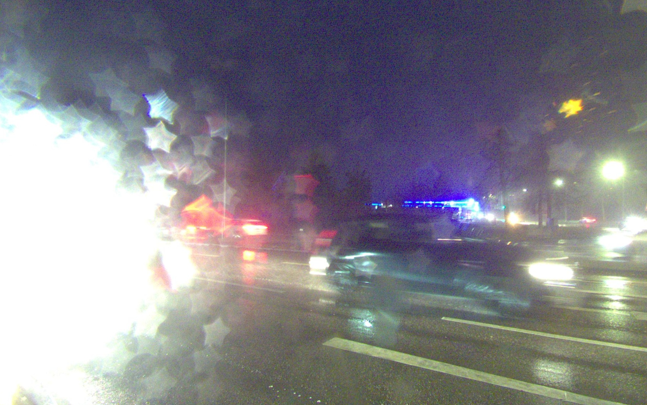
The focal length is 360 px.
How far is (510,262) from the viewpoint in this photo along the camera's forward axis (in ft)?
17.2

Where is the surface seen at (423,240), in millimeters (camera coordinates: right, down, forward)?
(1574, 581, 5626)

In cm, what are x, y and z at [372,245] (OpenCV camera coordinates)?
(83, 71, 612)

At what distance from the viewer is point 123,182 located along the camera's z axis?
56.8 meters

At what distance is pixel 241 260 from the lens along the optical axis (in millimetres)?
23391

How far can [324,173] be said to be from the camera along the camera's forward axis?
4294 cm

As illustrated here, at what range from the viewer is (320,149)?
4476 cm

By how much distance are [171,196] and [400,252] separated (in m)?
49.8

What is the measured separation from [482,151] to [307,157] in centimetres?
2060

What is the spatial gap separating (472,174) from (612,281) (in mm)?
25747

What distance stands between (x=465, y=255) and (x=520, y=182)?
29721 millimetres

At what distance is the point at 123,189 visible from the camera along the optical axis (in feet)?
187

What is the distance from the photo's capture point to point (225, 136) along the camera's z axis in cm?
1987

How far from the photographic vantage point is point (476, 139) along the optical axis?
103 feet

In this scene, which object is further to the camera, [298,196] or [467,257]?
[298,196]

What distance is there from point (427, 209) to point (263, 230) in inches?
560

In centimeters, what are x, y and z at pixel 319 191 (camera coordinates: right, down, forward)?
(-42, -127, 4275)

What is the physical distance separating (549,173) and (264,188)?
3481 cm

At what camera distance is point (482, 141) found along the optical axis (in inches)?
1241

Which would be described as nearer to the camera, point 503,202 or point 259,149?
point 503,202

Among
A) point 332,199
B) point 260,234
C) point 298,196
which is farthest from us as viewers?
point 298,196

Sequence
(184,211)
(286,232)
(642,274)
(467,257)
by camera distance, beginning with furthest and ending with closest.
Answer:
(184,211), (286,232), (642,274), (467,257)

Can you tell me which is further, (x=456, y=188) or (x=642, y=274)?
(x=456, y=188)
